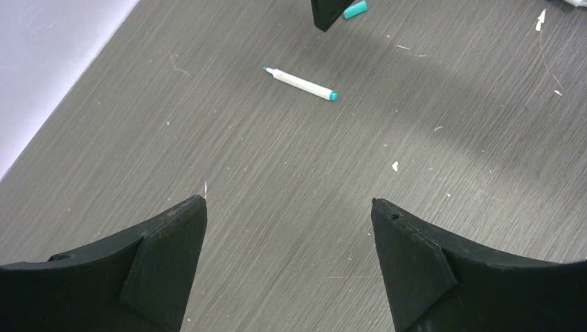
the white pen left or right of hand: right
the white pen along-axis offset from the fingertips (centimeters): 25.3
